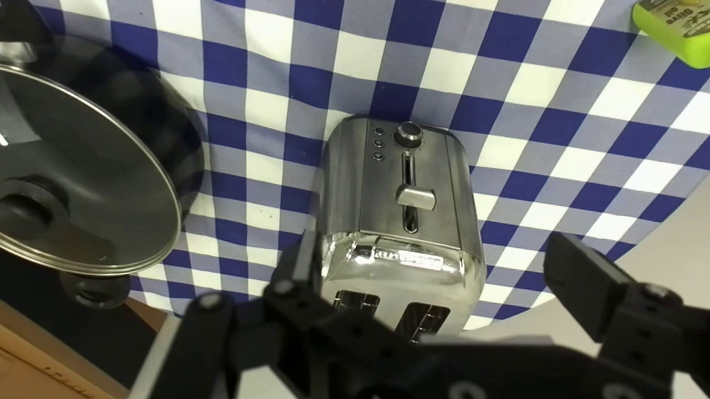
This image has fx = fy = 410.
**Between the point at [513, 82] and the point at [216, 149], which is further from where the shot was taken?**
The point at [216, 149]

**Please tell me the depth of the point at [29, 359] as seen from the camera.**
Roughly 826 millimeters

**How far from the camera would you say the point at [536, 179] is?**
Roughly 464 millimeters

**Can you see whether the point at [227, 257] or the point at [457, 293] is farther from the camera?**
The point at [227, 257]

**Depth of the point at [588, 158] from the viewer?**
Roughly 442 millimeters

